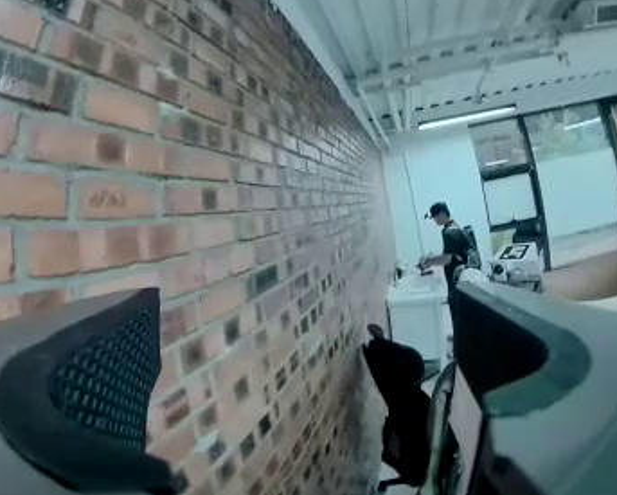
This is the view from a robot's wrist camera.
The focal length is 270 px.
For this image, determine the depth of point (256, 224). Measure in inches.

around 24.0 inches

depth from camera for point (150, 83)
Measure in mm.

around 325 millimeters

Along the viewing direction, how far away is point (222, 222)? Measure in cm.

around 49.9 centimeters

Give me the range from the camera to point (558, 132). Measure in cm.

around 313.1 centimeters

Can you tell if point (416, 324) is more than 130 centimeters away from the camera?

yes

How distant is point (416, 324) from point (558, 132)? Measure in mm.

around 3848 millimeters

